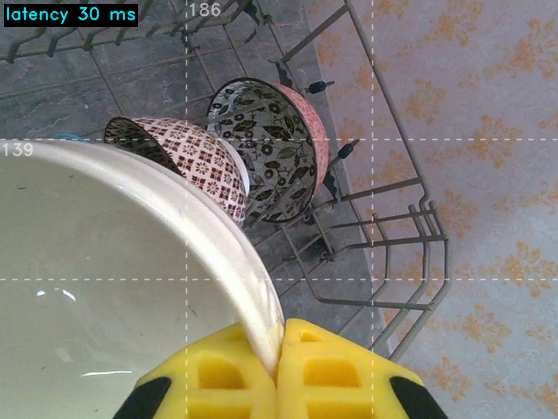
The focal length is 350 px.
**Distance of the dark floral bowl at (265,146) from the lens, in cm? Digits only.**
26.8

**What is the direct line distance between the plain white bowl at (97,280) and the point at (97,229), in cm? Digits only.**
2.2

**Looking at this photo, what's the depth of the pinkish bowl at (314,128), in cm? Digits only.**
24.1

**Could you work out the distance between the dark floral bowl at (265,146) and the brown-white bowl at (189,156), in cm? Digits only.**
8.3

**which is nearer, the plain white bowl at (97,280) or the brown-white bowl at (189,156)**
plain white bowl

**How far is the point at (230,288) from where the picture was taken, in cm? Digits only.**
6.6

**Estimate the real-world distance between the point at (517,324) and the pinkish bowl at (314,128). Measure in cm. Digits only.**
33.8

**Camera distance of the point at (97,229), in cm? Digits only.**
11.4

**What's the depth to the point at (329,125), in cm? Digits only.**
46.6

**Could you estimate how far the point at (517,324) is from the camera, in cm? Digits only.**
38.8

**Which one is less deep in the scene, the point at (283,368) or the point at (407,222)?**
point at (283,368)

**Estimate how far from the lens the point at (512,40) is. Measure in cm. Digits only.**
34.9

